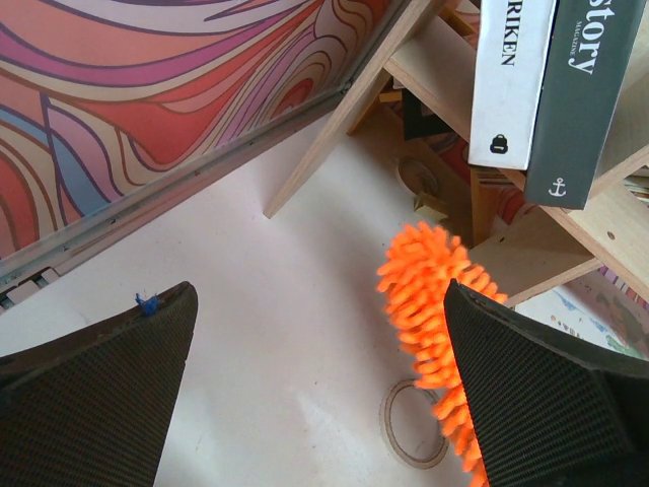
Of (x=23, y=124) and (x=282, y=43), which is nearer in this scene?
(x=23, y=124)

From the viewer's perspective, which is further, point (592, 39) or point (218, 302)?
point (218, 302)

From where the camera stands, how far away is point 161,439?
11.7 centimetres

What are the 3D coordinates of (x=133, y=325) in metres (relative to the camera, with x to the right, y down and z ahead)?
(-0.048, 0.021, 0.100)

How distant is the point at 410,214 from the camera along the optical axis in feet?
2.078

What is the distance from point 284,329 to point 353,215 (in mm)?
209

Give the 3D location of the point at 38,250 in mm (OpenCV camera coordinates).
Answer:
(-283, 7, 390)

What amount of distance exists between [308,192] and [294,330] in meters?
0.201

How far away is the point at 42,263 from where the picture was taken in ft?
1.264

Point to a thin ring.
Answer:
(386,421)

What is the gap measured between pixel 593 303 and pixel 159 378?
53.8 centimetres

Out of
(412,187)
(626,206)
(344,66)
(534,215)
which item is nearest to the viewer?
(626,206)

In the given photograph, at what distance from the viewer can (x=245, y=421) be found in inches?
14.38

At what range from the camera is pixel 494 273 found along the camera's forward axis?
1.533 feet

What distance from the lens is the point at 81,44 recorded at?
27.1 cm

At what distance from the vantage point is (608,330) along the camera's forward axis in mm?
477

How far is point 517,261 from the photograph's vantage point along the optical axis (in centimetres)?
44.2

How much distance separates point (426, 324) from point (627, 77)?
0.283 m
